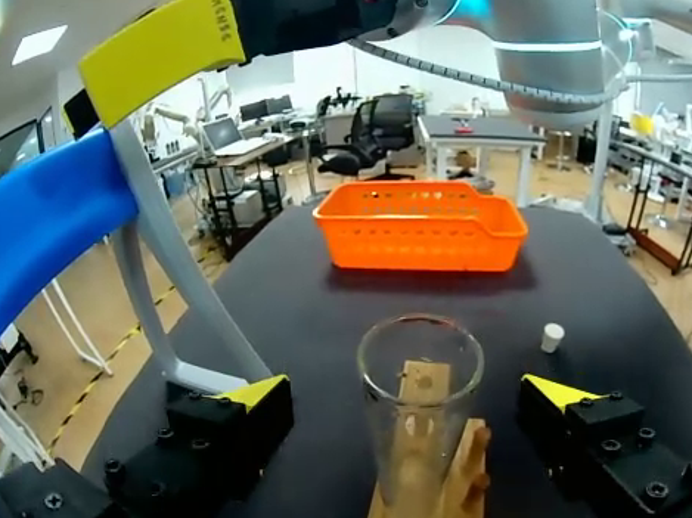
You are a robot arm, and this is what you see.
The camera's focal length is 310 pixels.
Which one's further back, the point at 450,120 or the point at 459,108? The point at 459,108.
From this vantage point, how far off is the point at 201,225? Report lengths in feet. 8.8 ft.
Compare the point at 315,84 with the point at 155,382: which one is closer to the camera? The point at 155,382.
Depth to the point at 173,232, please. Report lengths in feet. 0.6 ft.
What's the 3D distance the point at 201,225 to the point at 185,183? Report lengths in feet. 7.6 ft.
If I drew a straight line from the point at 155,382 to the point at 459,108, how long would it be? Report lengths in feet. 12.4 ft.
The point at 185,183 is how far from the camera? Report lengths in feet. 14.6 ft.
